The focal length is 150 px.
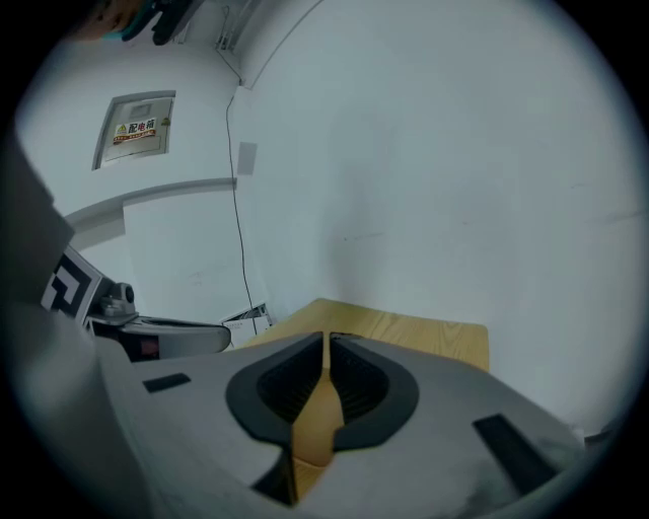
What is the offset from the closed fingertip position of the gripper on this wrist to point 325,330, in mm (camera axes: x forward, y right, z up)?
(330, 7, -167)

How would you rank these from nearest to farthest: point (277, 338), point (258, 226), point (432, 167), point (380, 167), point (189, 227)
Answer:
point (432, 167) → point (380, 167) → point (277, 338) → point (189, 227) → point (258, 226)

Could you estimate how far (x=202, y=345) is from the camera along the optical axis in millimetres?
108

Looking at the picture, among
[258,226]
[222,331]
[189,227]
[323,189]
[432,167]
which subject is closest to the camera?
[222,331]

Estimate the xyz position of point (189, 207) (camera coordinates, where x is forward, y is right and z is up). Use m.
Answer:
(0.639, -0.730, 0.274)

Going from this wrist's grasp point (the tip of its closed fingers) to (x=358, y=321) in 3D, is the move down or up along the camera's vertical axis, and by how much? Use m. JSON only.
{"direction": "down", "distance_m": 0.141}

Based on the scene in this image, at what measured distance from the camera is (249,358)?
0.196ft

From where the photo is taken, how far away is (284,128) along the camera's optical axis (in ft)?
1.718

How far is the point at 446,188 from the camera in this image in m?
0.252

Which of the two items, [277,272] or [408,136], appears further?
[277,272]

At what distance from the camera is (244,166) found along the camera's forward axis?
2.488 feet

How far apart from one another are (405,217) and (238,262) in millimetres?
868

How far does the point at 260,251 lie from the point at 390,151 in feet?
2.766

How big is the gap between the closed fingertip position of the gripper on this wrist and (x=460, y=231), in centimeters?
34.5

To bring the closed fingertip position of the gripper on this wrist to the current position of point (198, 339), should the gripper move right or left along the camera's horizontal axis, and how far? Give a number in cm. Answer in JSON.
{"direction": "left", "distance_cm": 10.8}

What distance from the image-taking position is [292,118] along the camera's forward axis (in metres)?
0.476

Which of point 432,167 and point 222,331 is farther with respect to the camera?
point 432,167

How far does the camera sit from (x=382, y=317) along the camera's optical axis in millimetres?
426

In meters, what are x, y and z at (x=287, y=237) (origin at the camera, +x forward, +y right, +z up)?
(0.719, -0.181, 0.098)

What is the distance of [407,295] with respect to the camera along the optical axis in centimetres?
38.5

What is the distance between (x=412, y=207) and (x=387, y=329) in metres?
0.316

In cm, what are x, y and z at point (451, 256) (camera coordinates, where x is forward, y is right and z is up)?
(28.2, 28.1, 0.3)

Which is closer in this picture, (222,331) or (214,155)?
(222,331)

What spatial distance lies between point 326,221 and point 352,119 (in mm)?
327

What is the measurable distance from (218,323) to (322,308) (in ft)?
2.149

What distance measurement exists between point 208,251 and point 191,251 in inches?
3.66

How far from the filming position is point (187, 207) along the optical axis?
63.2 centimetres
